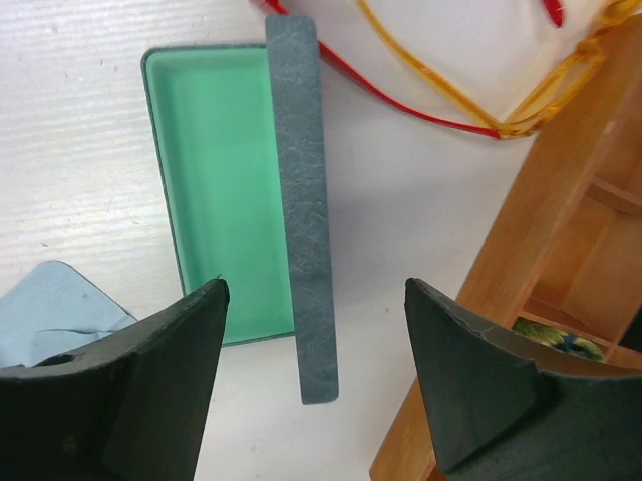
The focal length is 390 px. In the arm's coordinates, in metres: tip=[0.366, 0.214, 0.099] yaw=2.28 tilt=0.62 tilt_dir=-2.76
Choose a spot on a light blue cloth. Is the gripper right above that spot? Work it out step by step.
Light blue cloth: pixel (54, 313)
Spot straight below the gripper: (313, 280)
Gap right in the picture: about -0.131 m
Gap up in the picture: about -0.044 m
Picture right, in the arm's axes = (cos(yaw), sin(yaw)) = (cos(2.28), sin(2.28)) = (-0.651, 0.759)
Picture up, in the arm's axes = (-sin(yaw), cos(yaw)) = (-0.759, -0.651)
Move = gap right * picture right + gap up * picture up = -0.131 * (-0.651, 0.759) + (-0.044) * (-0.759, -0.651) = (0.119, -0.071) m
Goal = tip + move = (0.366, 0.214) + (0.119, -0.071) = (0.485, 0.143) m
Distance to move = sqrt(0.119^2 + (-0.071)^2) = 0.139 m
Lined up (within 0.02 m)? 0.139 >= 0.02, so no
